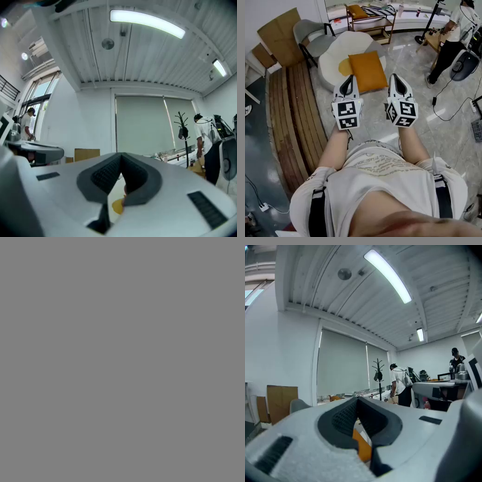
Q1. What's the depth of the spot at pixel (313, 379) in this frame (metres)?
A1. approx. 1.14m

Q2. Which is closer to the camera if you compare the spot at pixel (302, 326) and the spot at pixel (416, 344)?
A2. the spot at pixel (302, 326)

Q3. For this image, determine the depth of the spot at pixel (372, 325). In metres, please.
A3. approx. 2.22m

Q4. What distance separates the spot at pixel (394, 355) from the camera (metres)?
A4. approx. 3.94m

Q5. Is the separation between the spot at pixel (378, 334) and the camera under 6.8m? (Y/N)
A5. Y

